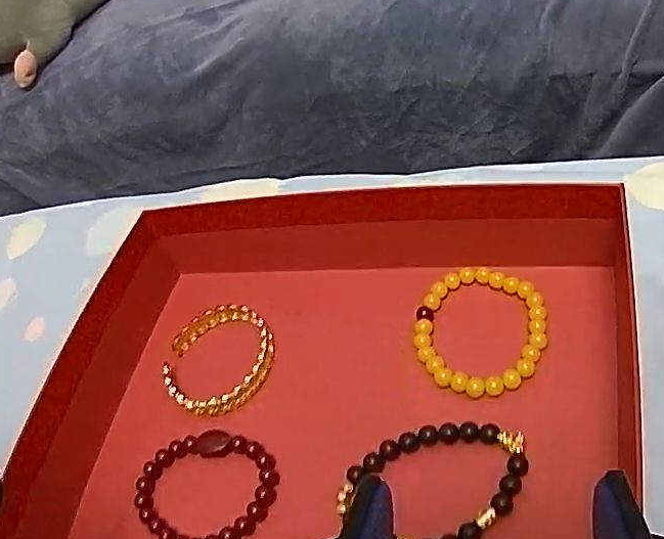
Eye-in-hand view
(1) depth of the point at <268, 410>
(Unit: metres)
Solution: 0.274
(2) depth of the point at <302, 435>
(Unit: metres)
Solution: 0.259
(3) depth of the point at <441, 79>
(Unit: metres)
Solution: 0.717
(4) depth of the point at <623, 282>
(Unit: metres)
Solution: 0.225
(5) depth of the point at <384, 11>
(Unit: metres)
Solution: 0.716
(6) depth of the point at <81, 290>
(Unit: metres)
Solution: 0.386
